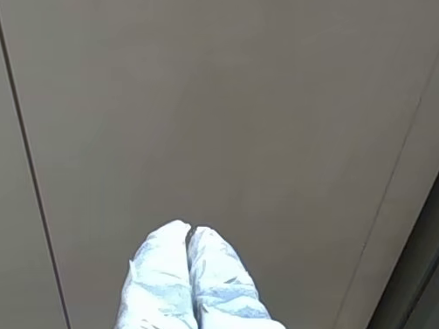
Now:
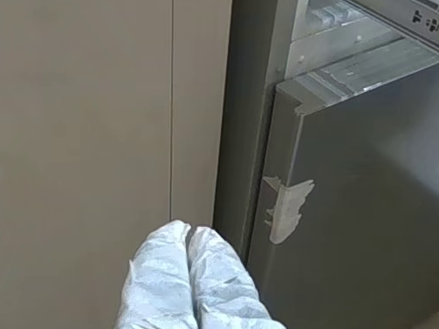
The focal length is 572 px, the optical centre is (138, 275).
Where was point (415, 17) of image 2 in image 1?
out of view
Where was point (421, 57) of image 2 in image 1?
out of view
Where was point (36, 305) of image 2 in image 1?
[244, 221]
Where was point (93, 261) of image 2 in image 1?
[308, 195]
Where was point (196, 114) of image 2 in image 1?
out of view
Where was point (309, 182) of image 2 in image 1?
out of view
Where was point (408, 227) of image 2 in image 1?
out of view
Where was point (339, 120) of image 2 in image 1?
out of view
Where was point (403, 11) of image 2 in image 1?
out of view
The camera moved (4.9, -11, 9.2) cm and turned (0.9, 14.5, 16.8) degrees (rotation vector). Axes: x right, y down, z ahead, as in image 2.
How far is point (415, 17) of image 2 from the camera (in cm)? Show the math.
Same point in image 1: out of view, so can't triangulate
Estimated depth ≈ 50.0 cm
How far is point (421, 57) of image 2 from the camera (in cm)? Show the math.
Same point in image 1: out of view, so can't triangulate
Estimated depth ≈ 62.2 cm
